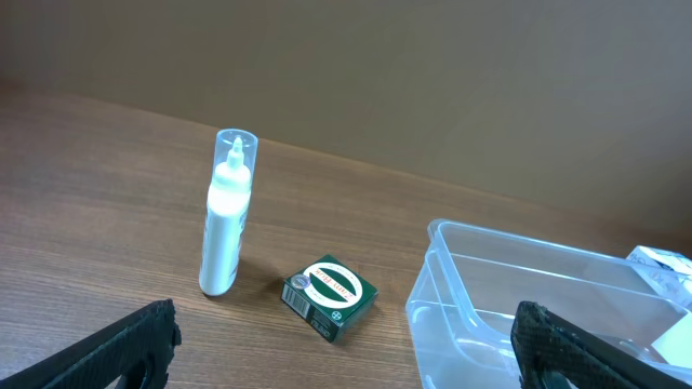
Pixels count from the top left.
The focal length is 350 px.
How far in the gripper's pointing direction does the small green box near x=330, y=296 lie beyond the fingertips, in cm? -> Around 16.2 centimetres
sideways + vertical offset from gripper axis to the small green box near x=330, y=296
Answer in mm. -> Left by 14 millimetres / down by 139 millimetres
